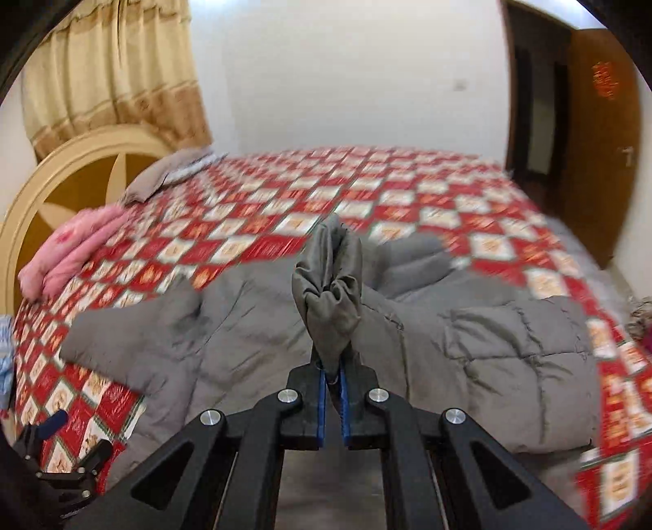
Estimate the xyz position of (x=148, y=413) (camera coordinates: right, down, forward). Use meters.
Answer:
(-0.191, 0.140, 0.189)

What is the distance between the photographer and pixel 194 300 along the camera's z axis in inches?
12.46

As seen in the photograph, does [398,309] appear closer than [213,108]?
Yes

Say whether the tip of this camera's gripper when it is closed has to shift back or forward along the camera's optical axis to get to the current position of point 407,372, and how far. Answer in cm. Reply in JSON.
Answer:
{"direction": "forward", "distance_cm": 8.4}

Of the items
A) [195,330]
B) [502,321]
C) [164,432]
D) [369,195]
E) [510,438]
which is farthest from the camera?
[369,195]

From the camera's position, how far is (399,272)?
31.2 centimetres

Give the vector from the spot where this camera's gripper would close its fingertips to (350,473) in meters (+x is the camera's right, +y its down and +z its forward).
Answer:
(0.016, 0.113, 0.025)

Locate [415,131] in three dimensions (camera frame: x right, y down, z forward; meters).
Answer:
(0.674, -1.168, 1.631)

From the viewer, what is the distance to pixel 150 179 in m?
1.01

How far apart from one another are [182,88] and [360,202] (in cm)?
180.4

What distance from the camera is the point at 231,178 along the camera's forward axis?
918 millimetres

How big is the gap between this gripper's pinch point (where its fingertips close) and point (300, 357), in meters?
0.14

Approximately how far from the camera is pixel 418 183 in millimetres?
635

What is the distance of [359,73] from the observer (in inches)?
56.64

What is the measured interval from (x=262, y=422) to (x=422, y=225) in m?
0.47

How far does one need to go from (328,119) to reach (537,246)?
75.35 inches

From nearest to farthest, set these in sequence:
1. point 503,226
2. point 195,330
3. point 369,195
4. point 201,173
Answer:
1. point 195,330
2. point 503,226
3. point 369,195
4. point 201,173

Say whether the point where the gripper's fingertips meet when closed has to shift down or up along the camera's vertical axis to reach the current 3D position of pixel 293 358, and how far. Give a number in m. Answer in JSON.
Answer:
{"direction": "down", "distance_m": 0.044}

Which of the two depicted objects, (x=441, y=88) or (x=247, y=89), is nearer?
(x=441, y=88)

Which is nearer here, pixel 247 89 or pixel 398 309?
pixel 398 309

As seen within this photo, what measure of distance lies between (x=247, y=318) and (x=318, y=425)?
0.24m

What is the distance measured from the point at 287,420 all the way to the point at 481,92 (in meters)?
2.21

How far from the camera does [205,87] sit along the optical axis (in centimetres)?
143.8

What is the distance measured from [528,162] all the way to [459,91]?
2.05 meters

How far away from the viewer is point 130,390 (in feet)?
0.77

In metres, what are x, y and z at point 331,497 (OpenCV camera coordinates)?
(0.003, 0.167, 0.142)

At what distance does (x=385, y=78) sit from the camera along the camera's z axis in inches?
55.53
